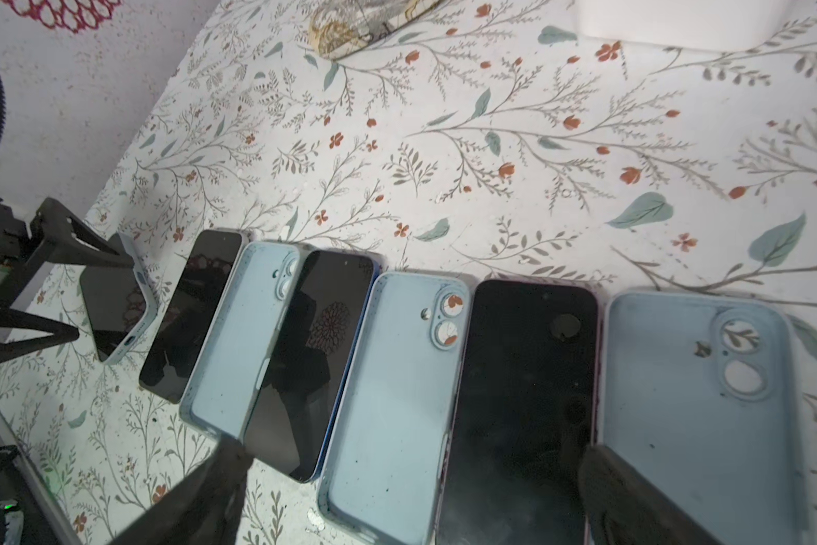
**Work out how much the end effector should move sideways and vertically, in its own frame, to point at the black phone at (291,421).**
The gripper should go 85 millimeters to the left and 110 millimeters down.

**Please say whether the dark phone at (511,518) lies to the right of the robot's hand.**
Yep.

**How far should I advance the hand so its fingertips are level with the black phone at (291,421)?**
I'd say 108 millimeters.

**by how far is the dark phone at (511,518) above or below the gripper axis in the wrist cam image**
Shift 96 millimeters down to line up.

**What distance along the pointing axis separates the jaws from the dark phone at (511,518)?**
About 40 millimeters along the axis.

